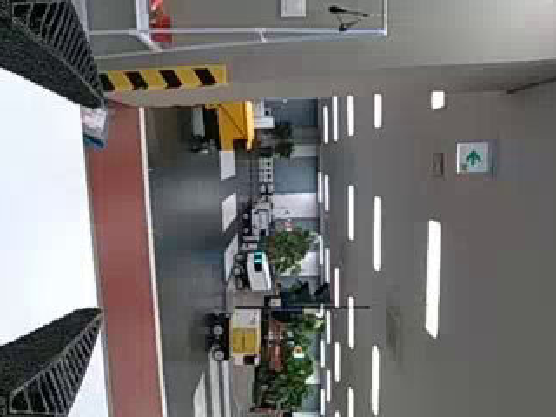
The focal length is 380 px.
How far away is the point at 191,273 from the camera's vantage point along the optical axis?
4519mm

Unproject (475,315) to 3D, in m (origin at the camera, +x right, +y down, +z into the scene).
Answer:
(1.668, 0.908, 3.291)

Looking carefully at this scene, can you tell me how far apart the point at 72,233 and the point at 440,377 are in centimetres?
440.0

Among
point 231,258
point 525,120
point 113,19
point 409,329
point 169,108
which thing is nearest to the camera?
point 113,19

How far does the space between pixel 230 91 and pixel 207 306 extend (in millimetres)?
3772

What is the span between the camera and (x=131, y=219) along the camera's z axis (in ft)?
9.06

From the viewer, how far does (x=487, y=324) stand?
310.9 cm

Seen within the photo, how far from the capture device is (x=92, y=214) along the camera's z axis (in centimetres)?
218.7

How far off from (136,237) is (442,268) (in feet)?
9.89

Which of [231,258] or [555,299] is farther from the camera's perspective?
[231,258]

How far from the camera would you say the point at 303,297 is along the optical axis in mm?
6977

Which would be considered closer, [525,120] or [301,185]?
[525,120]

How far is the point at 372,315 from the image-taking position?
688.8 cm

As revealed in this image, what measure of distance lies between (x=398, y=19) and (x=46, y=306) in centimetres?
203.3

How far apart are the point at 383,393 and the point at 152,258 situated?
487.6 cm

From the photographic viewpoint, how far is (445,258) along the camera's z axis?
3864 mm

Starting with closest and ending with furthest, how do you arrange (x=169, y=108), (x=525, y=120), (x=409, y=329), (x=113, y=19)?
(x=113, y=19) → (x=525, y=120) → (x=169, y=108) → (x=409, y=329)

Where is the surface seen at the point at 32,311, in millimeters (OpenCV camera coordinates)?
(-267, 112, 389)

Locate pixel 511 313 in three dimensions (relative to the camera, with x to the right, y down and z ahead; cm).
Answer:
(166.3, 75.1, 277.9)

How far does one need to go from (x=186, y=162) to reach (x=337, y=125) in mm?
4740

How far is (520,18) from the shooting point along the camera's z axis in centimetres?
190.2

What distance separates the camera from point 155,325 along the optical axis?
320.5 centimetres

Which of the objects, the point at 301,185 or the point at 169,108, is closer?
the point at 169,108
